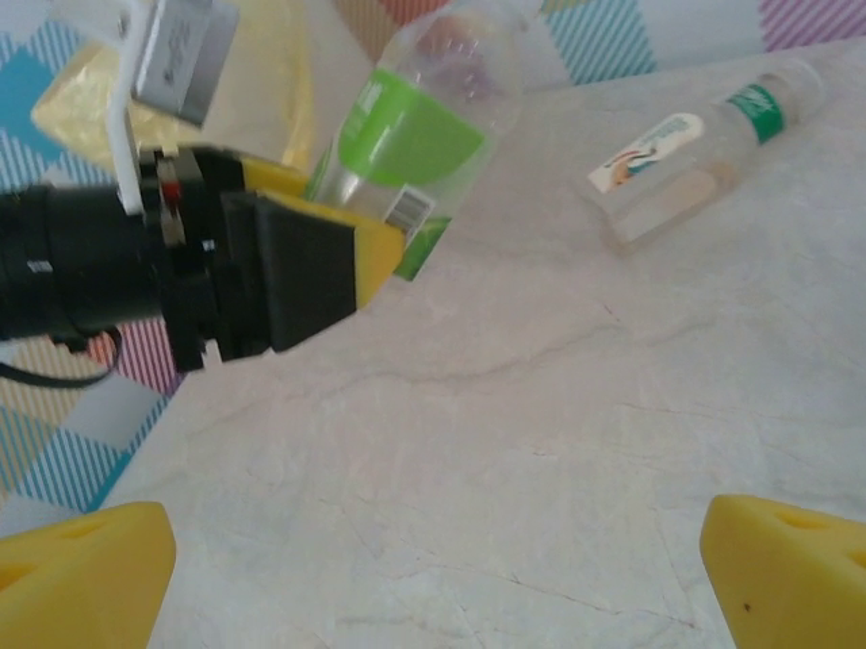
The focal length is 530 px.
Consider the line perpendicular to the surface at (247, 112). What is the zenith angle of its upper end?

~84°

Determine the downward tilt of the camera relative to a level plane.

~42°

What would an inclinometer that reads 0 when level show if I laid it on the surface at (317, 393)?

~0°

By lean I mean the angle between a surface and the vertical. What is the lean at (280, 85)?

~8°

